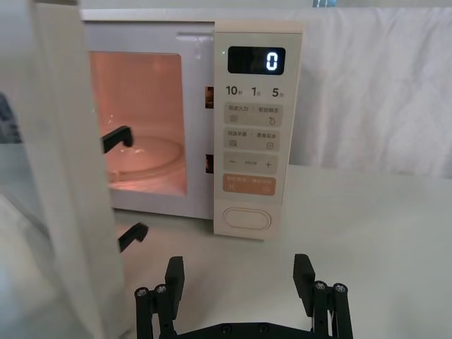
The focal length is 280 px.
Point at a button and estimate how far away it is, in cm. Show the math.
Location: (246, 219)
Opposite edges: (222, 216), (271, 221)
Apparent size = √((271 - 222)² + (221 - 216)²) = 49 px
Actual size ≈ 5.7 cm
Depth = focal length × actual size / apparent size = 280 × 5.7 / 49 = 32.6 cm
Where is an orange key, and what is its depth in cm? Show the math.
Location: (248, 185)
Opposite edges: (223, 182), (274, 187)
Apparent size = √((274 - 223)² + (187 - 182)²) = 51 px
Actual size ≈ 5.7 cm
Depth = focal length × actual size / apparent size = 280 × 5.7 / 51 = 31.3 cm
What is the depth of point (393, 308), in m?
0.273
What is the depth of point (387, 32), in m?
0.532
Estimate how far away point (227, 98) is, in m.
0.275
